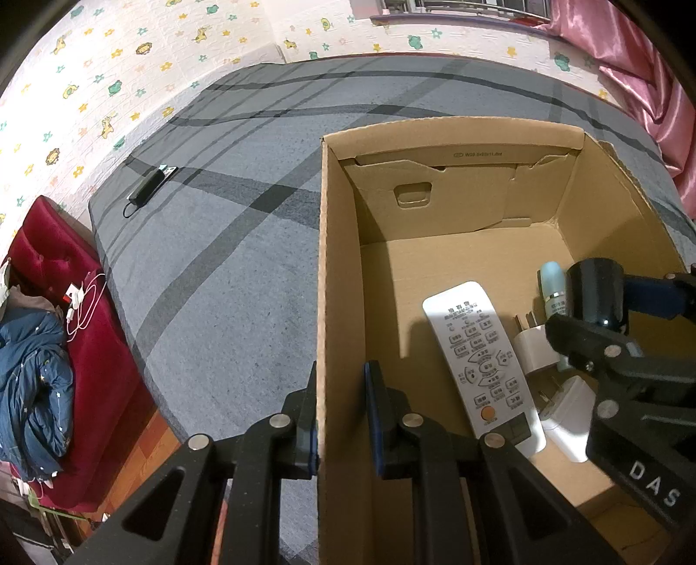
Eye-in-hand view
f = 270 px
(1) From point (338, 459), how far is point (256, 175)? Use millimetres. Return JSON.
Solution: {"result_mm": 434}
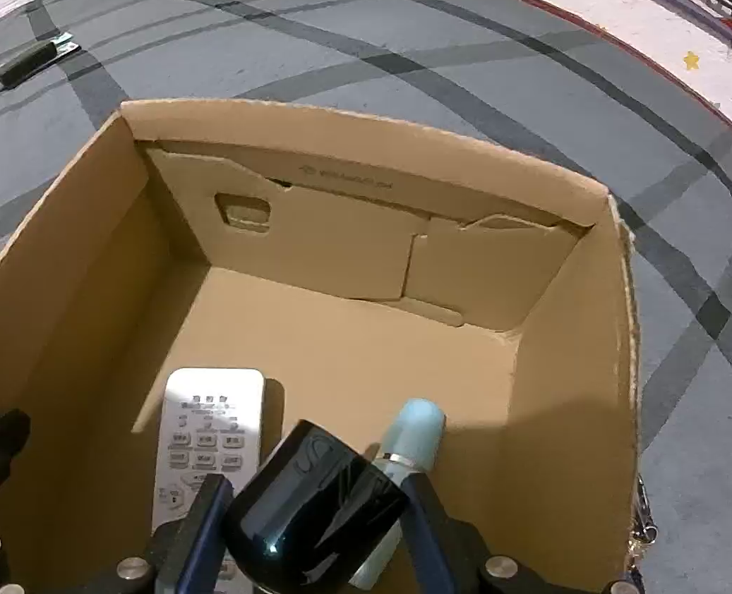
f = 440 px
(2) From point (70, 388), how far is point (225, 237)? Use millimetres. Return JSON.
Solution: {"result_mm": 116}
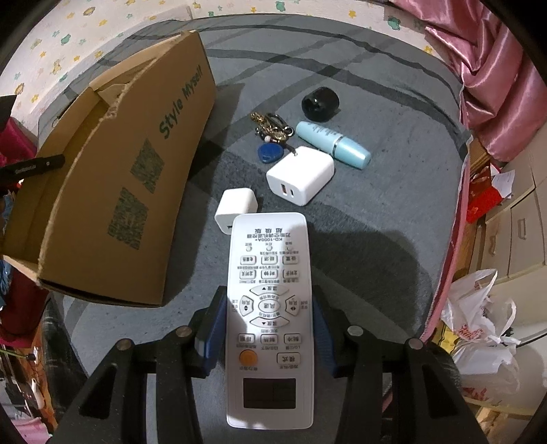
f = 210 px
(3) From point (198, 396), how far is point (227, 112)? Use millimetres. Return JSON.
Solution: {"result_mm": 320}
